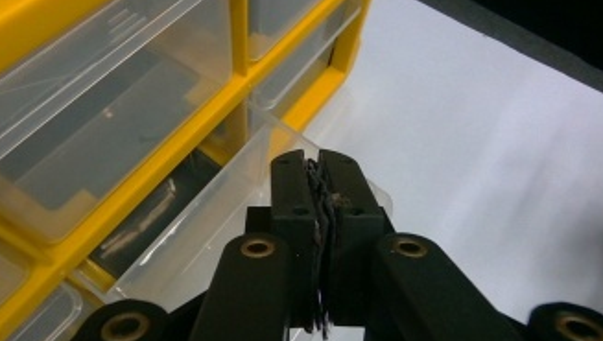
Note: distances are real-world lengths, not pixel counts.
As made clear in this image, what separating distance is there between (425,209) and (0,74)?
0.937ft

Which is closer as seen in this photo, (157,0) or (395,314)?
(395,314)

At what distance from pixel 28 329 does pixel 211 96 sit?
0.126 meters

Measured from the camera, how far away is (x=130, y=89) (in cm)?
14.1

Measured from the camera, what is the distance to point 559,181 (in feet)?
1.119

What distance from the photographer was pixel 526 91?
383 millimetres

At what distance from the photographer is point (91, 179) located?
0.148 meters

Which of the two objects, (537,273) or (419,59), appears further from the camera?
(419,59)

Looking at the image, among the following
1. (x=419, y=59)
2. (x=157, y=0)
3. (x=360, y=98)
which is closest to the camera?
(x=157, y=0)

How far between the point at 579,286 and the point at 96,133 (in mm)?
333

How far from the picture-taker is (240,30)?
179mm

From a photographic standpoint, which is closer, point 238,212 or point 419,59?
point 238,212

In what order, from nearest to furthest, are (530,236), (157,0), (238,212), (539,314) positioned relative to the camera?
(539,314), (157,0), (238,212), (530,236)

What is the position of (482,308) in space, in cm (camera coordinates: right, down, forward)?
(2.7, 2.0, 6.1)

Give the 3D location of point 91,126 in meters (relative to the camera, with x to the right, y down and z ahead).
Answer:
(-0.073, -0.015, 0.134)

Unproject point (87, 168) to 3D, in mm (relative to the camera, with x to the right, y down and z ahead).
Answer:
(-79, -1, 143)

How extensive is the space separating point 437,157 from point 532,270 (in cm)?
10.6

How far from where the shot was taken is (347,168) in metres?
0.102

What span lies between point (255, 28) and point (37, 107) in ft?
0.378

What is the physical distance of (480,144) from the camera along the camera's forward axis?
349 millimetres

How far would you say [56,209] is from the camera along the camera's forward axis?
0.456 feet

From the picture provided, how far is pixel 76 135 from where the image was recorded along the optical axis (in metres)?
0.130

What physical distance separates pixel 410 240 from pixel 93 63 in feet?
0.309
